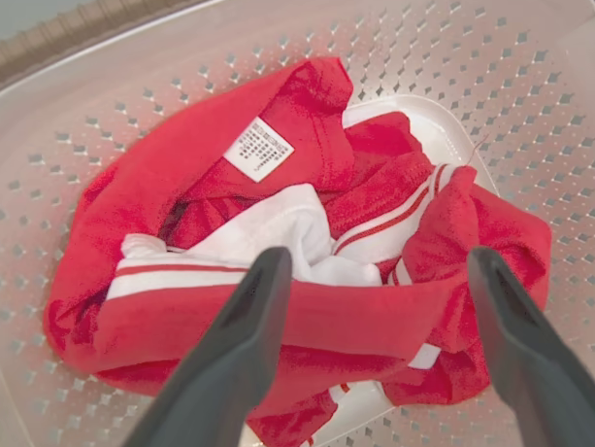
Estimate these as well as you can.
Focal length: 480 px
distance from camera to the bunched clothing at <185, 175>:
24.0 cm
Distance (the bunched clothing at <185, 175>, the surface at <349, 38>):
10.8 cm
the surface at <284, 73> z-depth:
24.0 cm
the surface at <292, 165> camera depth:
24.6 cm
the surface at <349, 38> range from camera:
24.8 cm
depth to the surface at <387, 246>:
22.6 cm
